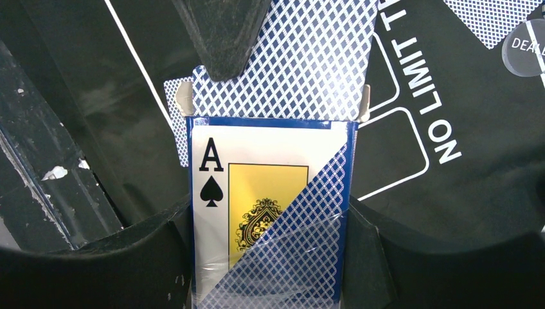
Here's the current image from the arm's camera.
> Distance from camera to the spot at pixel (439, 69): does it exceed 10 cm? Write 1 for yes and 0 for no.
1
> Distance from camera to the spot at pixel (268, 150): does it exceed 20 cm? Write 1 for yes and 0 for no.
0
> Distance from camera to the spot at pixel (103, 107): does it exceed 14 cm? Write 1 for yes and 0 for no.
1
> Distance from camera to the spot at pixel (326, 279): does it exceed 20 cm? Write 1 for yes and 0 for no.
0
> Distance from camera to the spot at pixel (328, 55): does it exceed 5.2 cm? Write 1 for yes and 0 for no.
1
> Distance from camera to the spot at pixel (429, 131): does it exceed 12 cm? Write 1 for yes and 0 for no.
1
